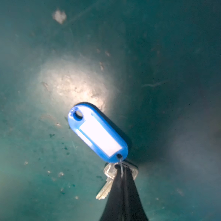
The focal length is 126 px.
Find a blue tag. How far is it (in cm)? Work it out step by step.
Location: (98, 134)
Edges: (72, 107), (125, 158)
Size in pixels = √((125 - 72)² + (158 - 107)²) = 74 px
Real size ≈ 4.9 cm
Distance = focal length × real size / size in pixels = 126 × 4.9 / 74 = 8.3 cm
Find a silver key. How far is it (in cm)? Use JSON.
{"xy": [106, 184], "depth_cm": 10.8}
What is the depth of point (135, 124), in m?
0.082
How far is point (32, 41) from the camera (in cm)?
6.9
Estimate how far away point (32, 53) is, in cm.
7.2
